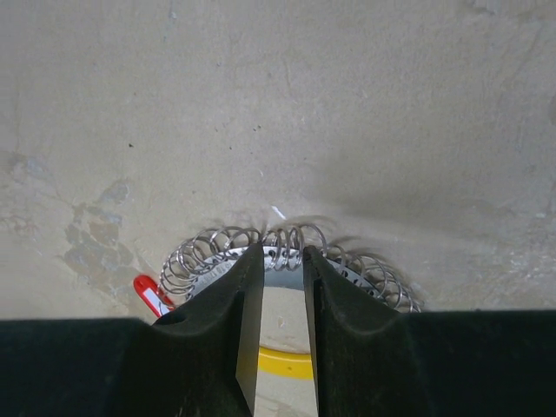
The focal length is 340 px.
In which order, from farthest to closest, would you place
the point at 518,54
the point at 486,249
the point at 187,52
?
the point at 187,52
the point at 486,249
the point at 518,54

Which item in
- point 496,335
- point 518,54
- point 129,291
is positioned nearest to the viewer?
point 496,335

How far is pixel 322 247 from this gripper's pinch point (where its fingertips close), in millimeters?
35

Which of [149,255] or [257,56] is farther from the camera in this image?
[149,255]

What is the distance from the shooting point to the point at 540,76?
118mm

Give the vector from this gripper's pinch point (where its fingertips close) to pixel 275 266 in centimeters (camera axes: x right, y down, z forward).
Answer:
(-0.3, 1.4, 4.3)

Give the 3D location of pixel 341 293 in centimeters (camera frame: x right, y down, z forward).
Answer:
(1.5, 2.1, 8.8)

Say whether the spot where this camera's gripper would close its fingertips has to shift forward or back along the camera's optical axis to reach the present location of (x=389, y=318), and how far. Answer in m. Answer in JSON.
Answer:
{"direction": "back", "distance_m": 0.083}

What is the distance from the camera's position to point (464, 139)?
13.4 cm

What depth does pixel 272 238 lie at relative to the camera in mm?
188

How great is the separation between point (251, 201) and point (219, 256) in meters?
0.046

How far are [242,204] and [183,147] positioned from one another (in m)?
0.046

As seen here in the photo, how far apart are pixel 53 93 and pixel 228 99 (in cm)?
12.9

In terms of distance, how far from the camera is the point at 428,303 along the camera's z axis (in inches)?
6.53

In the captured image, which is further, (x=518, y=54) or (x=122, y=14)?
(x=122, y=14)

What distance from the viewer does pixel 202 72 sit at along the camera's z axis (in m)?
0.168

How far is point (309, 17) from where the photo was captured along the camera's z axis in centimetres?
14.0

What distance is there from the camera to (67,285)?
0.292 meters

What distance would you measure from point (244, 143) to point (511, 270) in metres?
0.135

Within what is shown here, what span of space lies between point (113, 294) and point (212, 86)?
0.624ft

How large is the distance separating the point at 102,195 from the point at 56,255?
0.319 feet

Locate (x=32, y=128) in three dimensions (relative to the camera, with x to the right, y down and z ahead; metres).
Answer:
(-0.174, -0.059, 0.234)

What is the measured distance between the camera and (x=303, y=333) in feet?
0.673

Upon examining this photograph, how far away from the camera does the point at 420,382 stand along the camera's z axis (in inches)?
1.22

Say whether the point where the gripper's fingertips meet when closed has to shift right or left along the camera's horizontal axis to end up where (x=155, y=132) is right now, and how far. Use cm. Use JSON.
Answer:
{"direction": "left", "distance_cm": 7.2}

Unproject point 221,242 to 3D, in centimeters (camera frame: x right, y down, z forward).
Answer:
(-3.7, 1.8, 20.4)

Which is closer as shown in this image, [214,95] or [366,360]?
[366,360]
